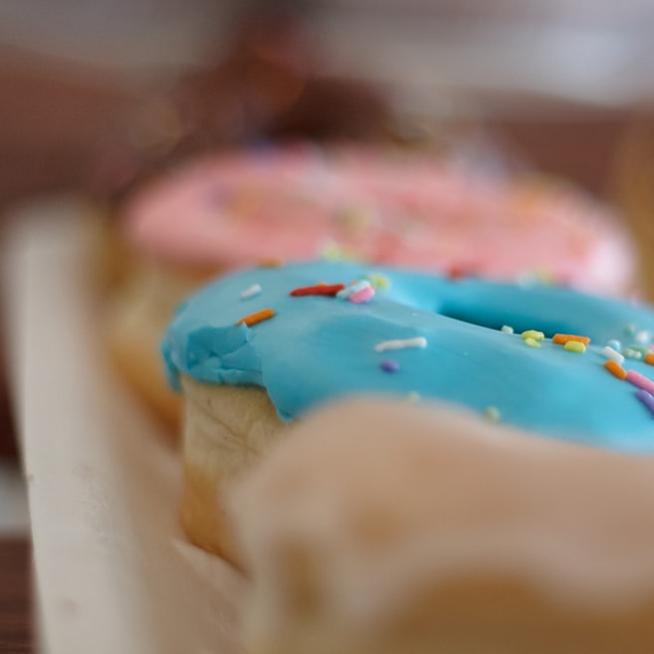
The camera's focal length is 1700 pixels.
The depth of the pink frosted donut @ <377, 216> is 32 centimetres.
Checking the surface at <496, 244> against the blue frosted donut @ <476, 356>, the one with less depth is the blue frosted donut @ <476, 356>.
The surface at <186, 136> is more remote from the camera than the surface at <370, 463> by 19 centimetres.
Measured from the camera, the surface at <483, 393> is 21 centimetres away.
